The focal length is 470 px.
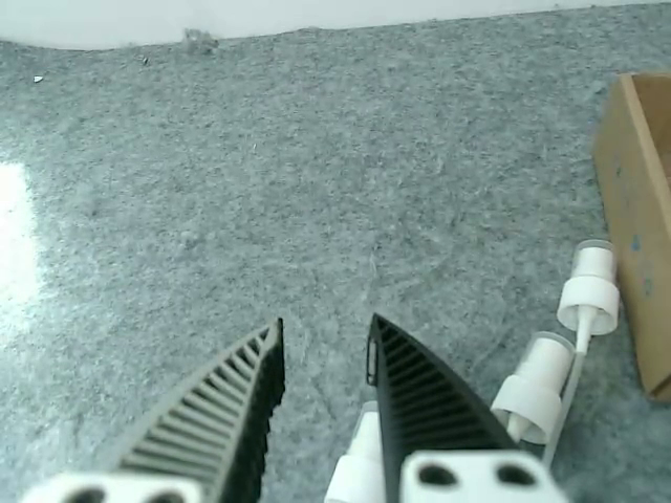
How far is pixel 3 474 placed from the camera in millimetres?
242

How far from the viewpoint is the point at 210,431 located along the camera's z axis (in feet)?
0.284

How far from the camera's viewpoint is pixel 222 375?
10.3 cm

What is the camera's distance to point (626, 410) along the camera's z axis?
21.6 cm

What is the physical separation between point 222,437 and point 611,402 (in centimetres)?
20.3

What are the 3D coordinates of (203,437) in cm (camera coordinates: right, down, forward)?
(-2.3, 3.3, 8.5)

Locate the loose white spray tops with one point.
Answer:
(540, 383)

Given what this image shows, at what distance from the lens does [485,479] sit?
0.236ft

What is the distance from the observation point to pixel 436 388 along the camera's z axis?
0.323ft

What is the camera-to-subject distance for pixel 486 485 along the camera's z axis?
7.1 cm

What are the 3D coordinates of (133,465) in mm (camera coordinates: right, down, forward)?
(-34, 35, 79)

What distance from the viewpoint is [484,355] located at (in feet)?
0.830
